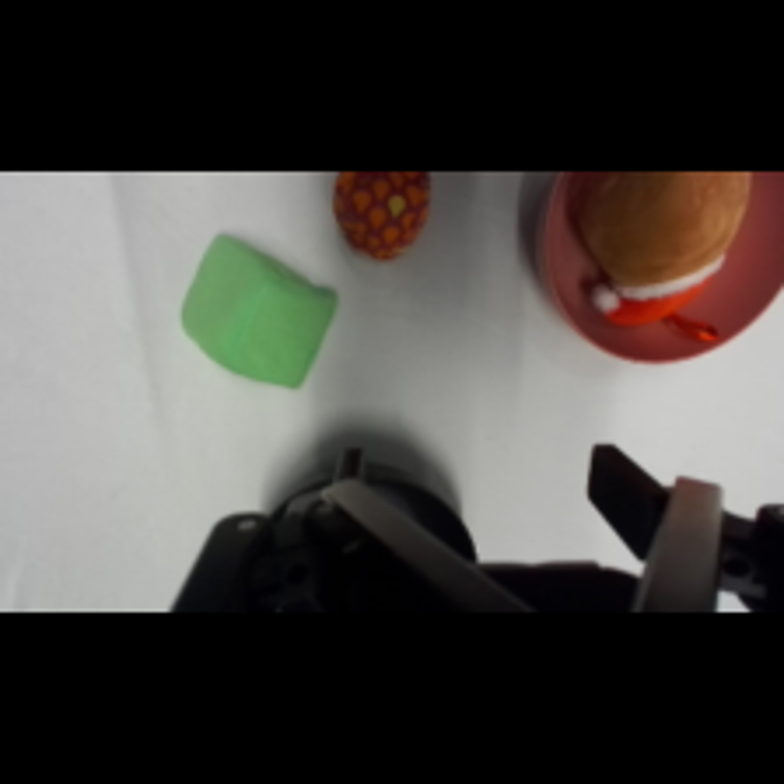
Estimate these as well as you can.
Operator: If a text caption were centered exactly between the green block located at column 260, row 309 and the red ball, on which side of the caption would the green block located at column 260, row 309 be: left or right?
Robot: left
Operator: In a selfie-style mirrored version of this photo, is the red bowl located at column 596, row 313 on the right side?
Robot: no
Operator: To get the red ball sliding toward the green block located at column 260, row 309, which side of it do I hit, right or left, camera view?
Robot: right
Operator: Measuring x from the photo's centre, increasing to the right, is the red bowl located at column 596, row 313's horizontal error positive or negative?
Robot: positive
